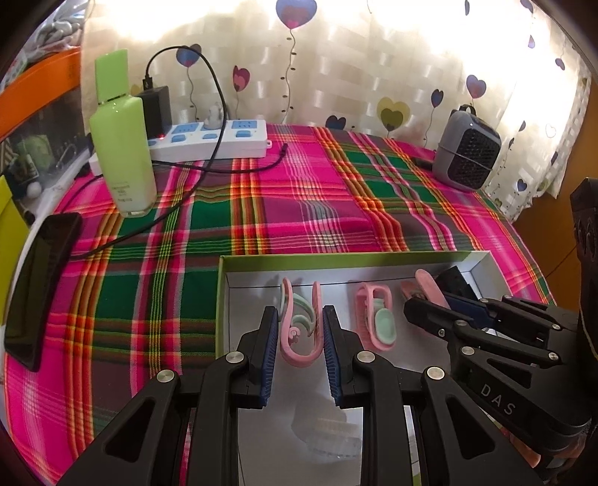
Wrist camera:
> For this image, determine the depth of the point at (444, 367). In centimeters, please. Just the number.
13.2
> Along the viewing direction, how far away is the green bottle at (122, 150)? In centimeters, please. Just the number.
12.7
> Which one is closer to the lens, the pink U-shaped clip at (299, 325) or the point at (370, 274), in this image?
pink U-shaped clip at (299, 325)
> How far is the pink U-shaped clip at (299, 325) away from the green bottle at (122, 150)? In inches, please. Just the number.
7.3
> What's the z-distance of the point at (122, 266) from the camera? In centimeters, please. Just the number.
14.5
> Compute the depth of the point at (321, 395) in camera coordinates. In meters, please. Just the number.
0.116
